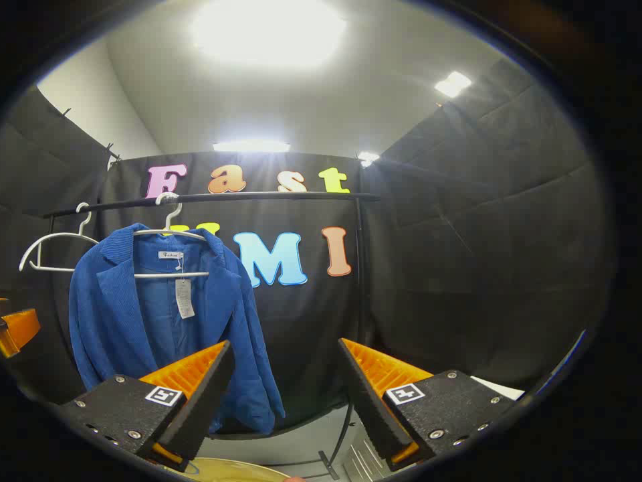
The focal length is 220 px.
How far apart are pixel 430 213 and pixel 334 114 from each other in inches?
80.51

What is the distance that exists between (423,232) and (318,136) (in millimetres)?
2373

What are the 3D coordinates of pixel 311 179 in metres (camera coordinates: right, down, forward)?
(-0.048, -0.449, 1.330)

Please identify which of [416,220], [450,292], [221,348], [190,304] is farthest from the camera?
[416,220]

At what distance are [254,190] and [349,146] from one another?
2306mm

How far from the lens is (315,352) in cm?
102.9

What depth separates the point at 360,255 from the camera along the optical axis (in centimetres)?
123.4

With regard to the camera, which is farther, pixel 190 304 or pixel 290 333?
pixel 290 333

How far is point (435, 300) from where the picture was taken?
0.836 metres

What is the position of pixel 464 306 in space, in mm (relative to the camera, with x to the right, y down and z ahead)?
(591, 283, 690)

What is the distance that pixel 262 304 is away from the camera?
96.2 centimetres

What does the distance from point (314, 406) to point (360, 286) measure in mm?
934

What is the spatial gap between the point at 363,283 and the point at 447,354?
0.662 meters

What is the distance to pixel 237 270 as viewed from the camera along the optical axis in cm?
47.6

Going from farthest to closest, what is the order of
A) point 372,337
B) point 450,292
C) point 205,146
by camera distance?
point 205,146, point 372,337, point 450,292

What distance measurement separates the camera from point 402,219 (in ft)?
3.528

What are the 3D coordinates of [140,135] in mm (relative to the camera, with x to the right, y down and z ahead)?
(-1962, -1414, 1501)

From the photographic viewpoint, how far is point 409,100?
185.1cm

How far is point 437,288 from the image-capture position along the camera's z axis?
837mm

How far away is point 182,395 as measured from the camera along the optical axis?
0.174 feet

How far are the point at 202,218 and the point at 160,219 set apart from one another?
270 millimetres

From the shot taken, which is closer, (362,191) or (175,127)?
(362,191)

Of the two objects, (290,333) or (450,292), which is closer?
(450,292)
